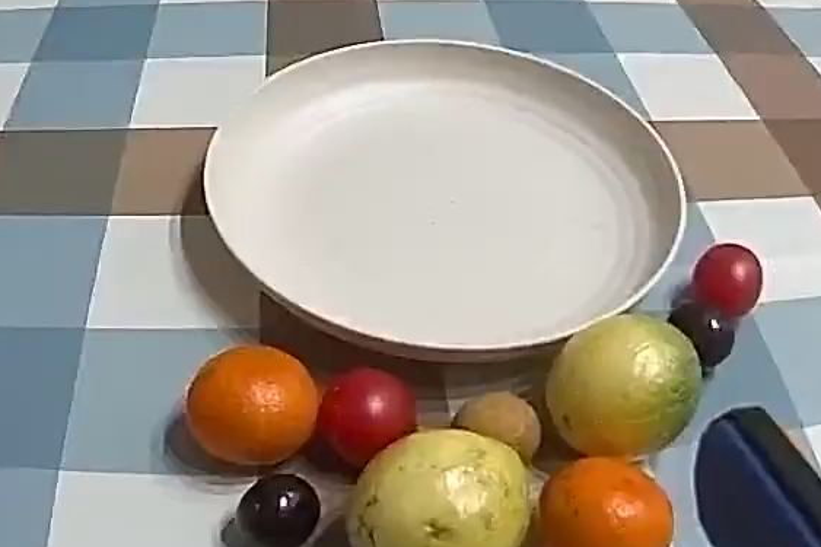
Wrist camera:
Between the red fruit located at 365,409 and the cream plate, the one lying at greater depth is the cream plate.
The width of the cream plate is 0.198 m.
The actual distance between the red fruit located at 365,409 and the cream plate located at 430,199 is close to 0.133 m.
